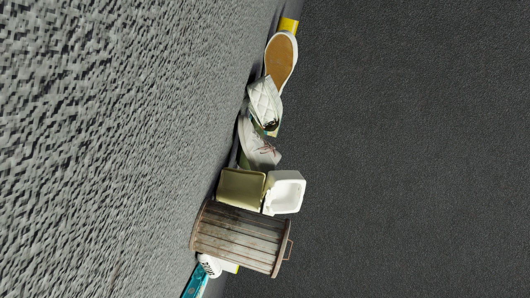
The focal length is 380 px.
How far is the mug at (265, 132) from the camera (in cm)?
130.6
